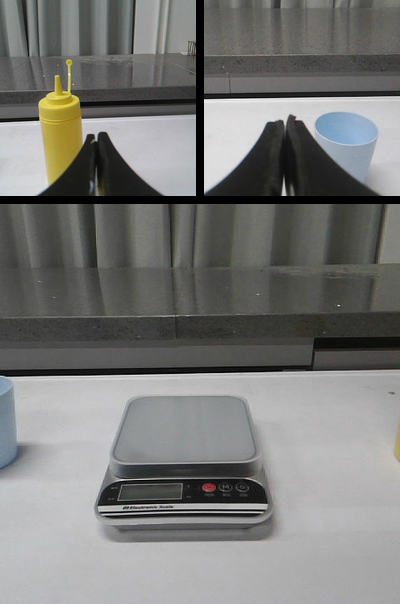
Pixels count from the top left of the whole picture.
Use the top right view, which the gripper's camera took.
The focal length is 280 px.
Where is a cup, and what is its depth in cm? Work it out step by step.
Position in the image: (346, 145)
Endpoints: (315, 135), (373, 152)
Apparent size = sqrt((373 - 315)^2 + (152 - 135)^2) = 60 px
Physical size ≈ 6.8 cm
Depth = focal length * physical size / apparent size = 280 * 6.8 / 60 = 31.7 cm
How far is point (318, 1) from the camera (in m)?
1.168
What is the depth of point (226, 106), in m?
0.561
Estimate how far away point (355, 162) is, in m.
0.319
